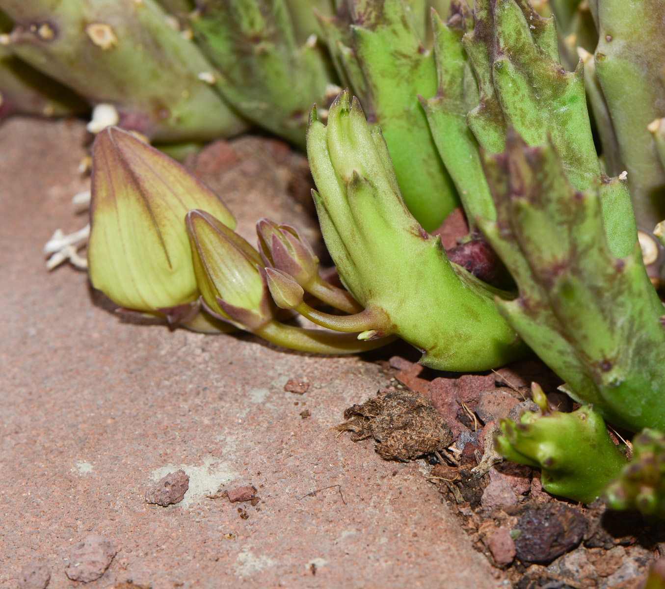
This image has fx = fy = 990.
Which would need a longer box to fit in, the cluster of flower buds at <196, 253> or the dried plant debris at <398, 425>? The cluster of flower buds
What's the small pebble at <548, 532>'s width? 1.5 centimeters
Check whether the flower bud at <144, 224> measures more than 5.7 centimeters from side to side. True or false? False
